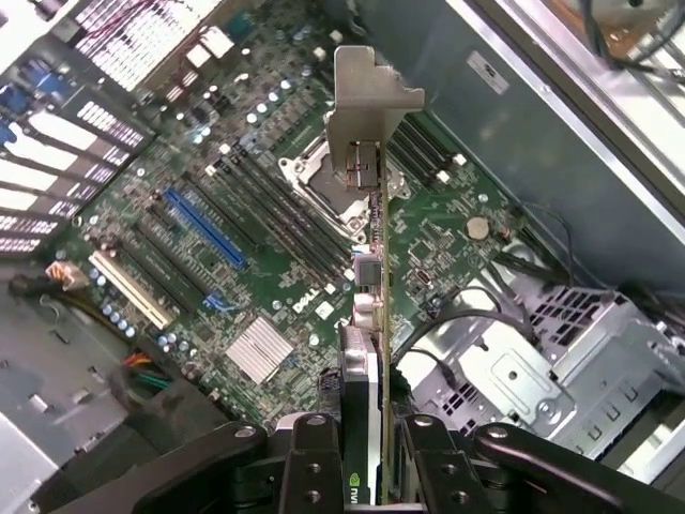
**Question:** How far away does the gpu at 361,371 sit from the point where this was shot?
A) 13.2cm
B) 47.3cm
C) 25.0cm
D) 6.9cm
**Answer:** A)

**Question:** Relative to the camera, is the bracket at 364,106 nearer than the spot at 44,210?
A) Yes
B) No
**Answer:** A)

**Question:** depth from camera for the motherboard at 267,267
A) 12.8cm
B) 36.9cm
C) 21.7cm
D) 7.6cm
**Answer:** B)

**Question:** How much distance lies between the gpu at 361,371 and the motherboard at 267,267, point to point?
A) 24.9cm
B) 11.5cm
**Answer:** A)

